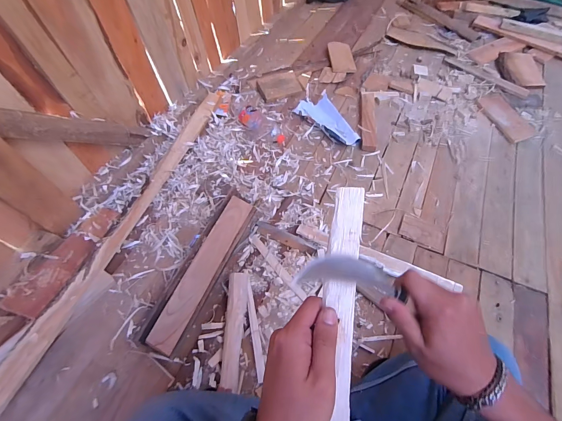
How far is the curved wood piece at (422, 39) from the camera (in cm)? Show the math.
Edges: (386, 32), (457, 50)
Physical span ≈ 34.8 cm
Span in pixels = √((457 − 386)² + (50 − 32)²) = 73 px
Focal length ≈ 300 px
Distance = focal length × physical span / span in pixels = 300 × 34.8 / 73 = 143.0 cm
